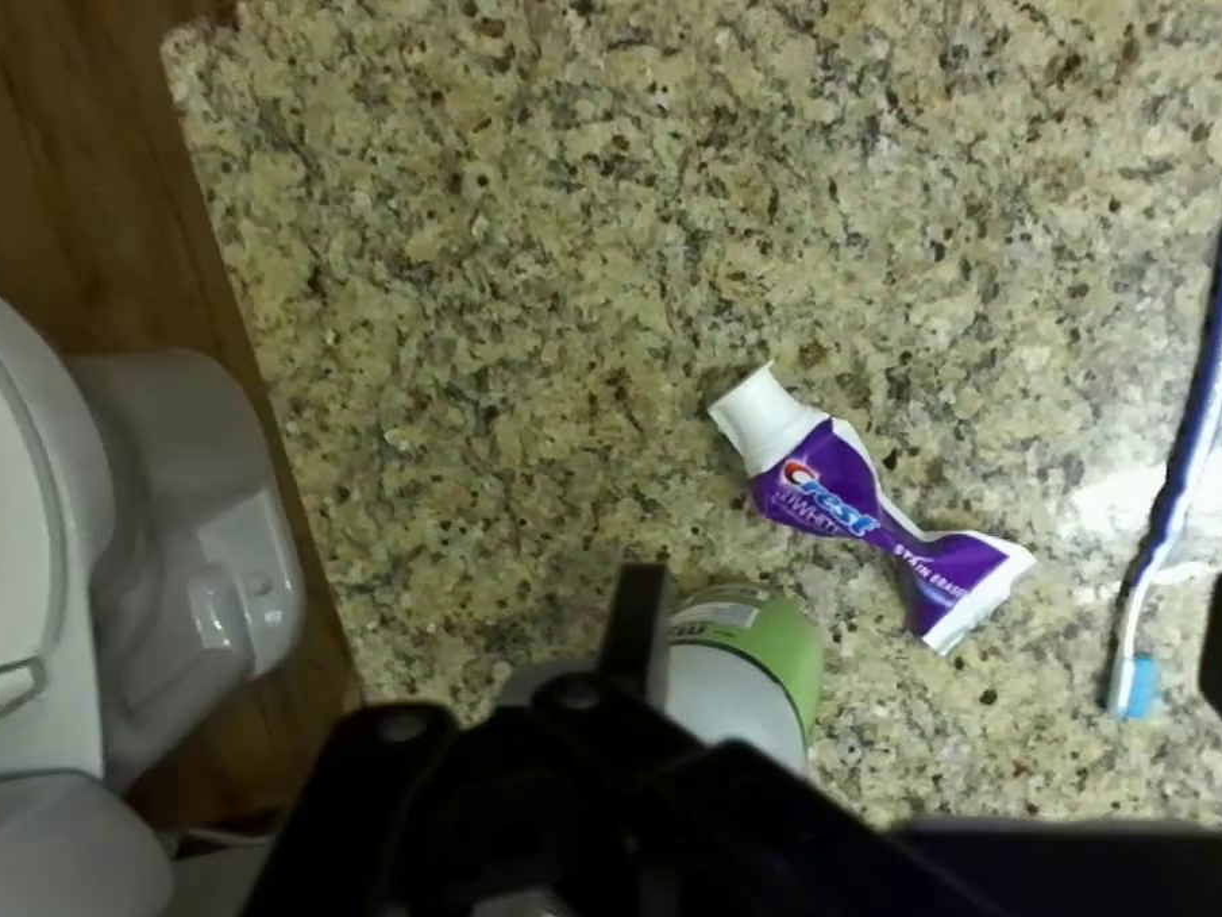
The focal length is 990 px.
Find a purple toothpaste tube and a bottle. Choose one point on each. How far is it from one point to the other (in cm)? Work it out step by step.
Purple toothpaste tube: at (856, 501), depth ≈ 35.5 cm
Bottle: at (782, 640), depth ≈ 32.7 cm
Gap across the image ≈ 5.3 cm
Depth gap = 35.5 − 32.7 = 2.8 cm
Distance = √(gap across the image² + depth gap²) = √(5.3² + 2.8²) = 6.0 cm
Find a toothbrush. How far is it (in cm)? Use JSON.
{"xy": [1187, 461], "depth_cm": 35.9}
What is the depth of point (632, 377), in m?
0.39
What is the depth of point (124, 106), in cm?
131.4
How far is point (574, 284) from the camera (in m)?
0.39
